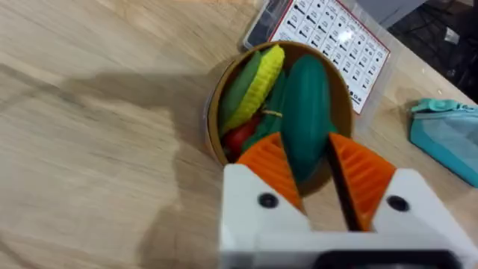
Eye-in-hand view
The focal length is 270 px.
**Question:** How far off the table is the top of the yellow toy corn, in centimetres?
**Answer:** 11.0

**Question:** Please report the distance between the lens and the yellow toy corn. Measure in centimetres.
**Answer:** 21.0

